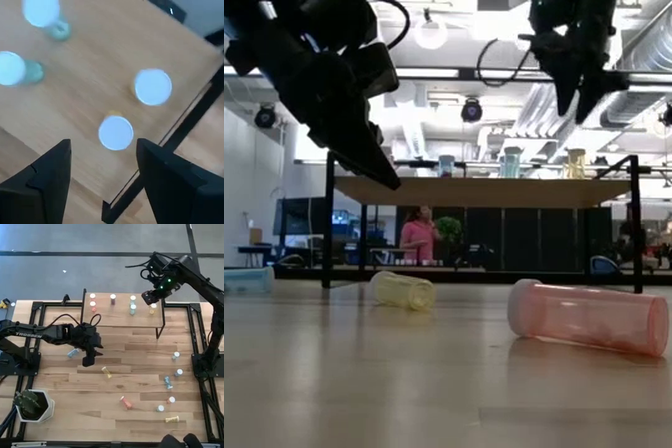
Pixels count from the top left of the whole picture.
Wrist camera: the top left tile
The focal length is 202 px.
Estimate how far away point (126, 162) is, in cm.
21.7
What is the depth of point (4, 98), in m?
0.221
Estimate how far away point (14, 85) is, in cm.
15.7
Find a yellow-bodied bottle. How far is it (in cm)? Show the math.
Pixel: (116, 132)
Edge pixels: (98, 132), (133, 132)
Span in pixels = 133 - 98 = 35 px
Actual span ≈ 2.6 cm
Distance from the camera = focal length · actual span / span in pixels = 202 · 2.6 / 35 = 15.0 cm
